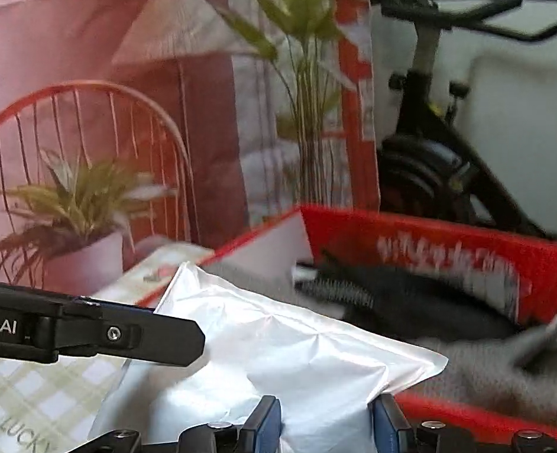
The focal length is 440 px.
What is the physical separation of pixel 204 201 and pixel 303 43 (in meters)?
0.383

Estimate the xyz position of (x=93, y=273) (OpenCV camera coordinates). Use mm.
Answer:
(-298, 65, 663)

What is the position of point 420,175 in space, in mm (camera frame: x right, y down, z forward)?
(359, -137, 1091)

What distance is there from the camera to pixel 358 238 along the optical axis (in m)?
0.433

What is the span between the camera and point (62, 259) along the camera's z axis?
24.63 inches

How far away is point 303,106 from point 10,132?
566 mm

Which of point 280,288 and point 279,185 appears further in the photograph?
point 279,185

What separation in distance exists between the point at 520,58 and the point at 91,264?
46.52 inches

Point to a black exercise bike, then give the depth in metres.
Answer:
(466, 155), 1.009 metres

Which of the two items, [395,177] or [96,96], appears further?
[395,177]

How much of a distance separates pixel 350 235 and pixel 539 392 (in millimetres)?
280

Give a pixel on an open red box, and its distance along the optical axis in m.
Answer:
[466,243], 0.368 m

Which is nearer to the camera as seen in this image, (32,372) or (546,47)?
(32,372)

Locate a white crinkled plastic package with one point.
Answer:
(300, 350)

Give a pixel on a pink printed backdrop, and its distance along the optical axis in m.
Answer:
(52, 66), 0.554 m

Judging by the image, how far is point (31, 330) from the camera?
0.369ft

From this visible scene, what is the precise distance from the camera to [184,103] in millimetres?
720

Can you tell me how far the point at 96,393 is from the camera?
1.313 feet

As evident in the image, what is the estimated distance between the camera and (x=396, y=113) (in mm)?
1133

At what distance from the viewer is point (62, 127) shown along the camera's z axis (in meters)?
0.587

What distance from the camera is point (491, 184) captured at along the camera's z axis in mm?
975
